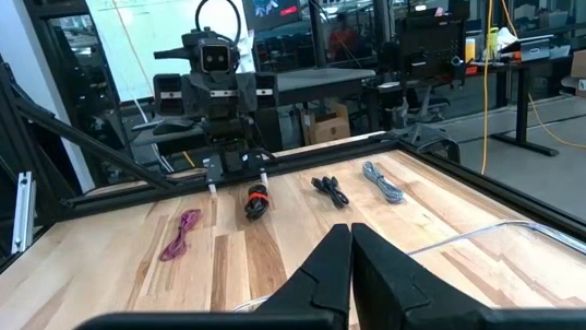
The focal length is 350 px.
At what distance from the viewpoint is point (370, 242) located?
0.09m

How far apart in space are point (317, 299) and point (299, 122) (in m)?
2.92

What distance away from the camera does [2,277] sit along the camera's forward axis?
531 mm

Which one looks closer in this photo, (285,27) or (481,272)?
(481,272)

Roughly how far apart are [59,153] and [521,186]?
3.72m

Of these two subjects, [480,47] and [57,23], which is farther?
[57,23]

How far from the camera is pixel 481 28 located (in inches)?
103.02

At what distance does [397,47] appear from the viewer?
7.322ft

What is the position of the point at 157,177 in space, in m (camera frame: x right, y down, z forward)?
(-0.269, 0.025, 0.725)

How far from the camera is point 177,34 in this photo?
284.5 centimetres

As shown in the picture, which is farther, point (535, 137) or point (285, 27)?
point (535, 137)

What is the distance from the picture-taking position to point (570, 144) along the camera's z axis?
2733mm

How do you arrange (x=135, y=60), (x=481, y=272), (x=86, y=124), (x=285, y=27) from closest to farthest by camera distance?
(x=481, y=272) → (x=285, y=27) → (x=135, y=60) → (x=86, y=124)

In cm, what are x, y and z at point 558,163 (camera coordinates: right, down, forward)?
(196.8, -1.4, 246.4)

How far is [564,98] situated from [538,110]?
61.4 cm

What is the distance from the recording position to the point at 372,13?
3432mm

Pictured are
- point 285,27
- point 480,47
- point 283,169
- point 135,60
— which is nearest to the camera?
point 283,169

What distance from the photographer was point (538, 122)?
334.5cm

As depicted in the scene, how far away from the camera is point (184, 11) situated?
280.5 cm

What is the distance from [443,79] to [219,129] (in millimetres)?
2029

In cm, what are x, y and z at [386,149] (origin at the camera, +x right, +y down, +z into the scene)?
(21.2, -3.6, 78.4)

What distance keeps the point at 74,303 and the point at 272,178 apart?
0.39 metres

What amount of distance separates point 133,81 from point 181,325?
3.21 m
